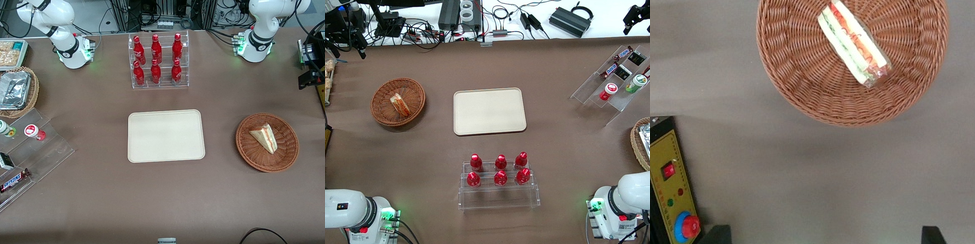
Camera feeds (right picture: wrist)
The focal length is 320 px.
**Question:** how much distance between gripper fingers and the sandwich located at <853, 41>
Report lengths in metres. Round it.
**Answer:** 0.34 metres.

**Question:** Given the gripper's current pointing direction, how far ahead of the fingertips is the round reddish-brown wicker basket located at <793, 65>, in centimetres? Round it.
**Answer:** 41 centimetres.

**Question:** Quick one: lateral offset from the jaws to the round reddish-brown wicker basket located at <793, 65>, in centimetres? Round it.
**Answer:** 9 centimetres left.

